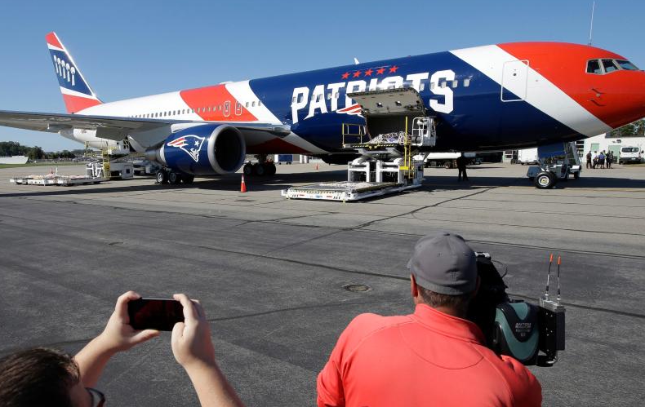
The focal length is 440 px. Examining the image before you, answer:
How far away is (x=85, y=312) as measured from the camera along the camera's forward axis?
3.87 meters

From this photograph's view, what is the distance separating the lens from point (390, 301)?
4.11m

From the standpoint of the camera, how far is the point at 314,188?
12.3 m

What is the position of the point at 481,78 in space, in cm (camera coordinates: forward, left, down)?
(1271, -446, -352)

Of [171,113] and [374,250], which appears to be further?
[171,113]

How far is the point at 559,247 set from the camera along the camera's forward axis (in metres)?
6.24

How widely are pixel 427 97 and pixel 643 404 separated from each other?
1172 cm

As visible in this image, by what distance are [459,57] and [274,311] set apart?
1165 centimetres

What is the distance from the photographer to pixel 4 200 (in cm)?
1314

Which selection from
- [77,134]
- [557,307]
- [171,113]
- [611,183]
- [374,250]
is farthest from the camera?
[77,134]

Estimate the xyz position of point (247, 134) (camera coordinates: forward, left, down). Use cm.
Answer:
(1683, 286, -264)

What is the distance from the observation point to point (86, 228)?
8.05 m

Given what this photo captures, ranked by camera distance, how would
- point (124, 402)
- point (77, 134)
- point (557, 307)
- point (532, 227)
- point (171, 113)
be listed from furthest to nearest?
point (77, 134) > point (171, 113) > point (532, 227) > point (124, 402) > point (557, 307)

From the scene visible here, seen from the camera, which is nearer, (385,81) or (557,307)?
(557,307)

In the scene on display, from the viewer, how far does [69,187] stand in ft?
59.3

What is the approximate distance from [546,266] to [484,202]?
6103mm

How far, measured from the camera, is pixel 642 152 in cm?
4836

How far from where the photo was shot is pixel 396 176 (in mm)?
13974

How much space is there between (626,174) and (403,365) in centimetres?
2727

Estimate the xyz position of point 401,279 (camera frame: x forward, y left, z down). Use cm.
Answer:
(479, -85, 82)

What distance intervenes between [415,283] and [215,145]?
14.2 meters

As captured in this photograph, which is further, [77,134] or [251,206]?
[77,134]

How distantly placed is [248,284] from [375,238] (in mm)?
2735
